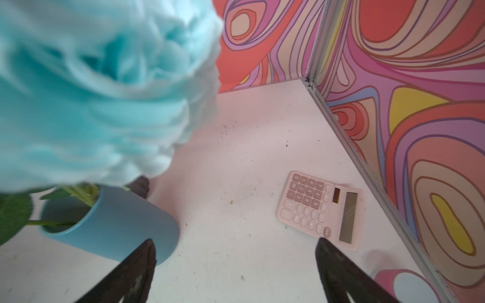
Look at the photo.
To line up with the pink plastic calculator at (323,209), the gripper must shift right.
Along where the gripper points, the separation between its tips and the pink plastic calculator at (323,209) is 20 cm.
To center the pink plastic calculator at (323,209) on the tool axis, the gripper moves 18 cm to the right and 17 cm down.
